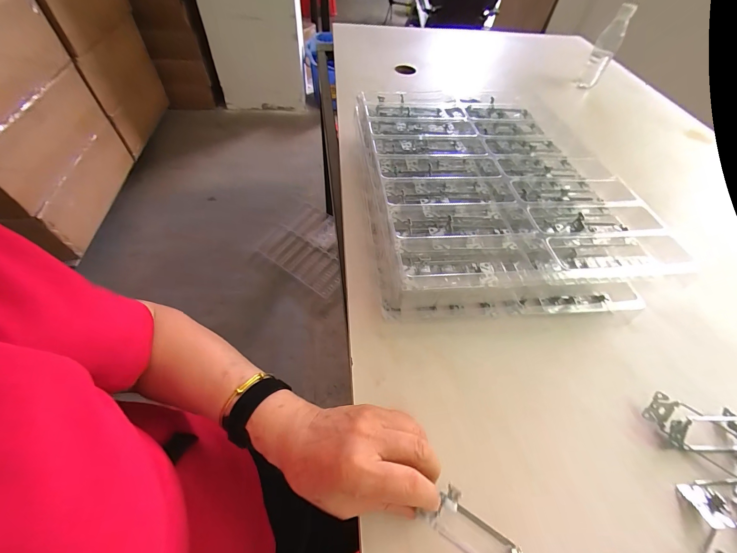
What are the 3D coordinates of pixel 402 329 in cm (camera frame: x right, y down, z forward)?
(4.1, 6.4, 37.7)

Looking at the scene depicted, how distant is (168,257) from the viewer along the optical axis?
1.333 m

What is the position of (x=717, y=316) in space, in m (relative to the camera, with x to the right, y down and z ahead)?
(0.478, 0.055, 0.426)

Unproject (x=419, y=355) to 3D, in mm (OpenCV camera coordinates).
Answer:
(58, 91, 355)

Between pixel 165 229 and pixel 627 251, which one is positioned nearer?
pixel 627 251

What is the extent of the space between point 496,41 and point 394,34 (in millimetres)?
342

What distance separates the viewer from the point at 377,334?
371mm

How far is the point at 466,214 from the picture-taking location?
39.7 cm

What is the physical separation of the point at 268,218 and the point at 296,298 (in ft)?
1.653

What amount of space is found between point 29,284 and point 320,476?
0.245 metres

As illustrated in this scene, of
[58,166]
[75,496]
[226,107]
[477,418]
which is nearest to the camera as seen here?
[75,496]

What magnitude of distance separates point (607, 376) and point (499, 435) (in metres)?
0.153

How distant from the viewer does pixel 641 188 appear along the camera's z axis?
650mm

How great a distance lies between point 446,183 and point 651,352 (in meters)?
0.327

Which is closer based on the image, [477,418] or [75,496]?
[75,496]

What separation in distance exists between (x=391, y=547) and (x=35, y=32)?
179.4 centimetres

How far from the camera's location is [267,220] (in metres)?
1.498

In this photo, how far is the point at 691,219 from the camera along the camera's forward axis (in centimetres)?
61.5

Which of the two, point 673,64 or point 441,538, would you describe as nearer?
point 441,538

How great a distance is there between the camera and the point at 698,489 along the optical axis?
0.295 meters

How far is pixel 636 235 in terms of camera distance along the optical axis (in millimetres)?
370

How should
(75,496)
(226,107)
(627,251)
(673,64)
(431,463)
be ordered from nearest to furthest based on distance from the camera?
1. (75,496)
2. (431,463)
3. (627,251)
4. (673,64)
5. (226,107)

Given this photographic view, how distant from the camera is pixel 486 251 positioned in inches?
14.31
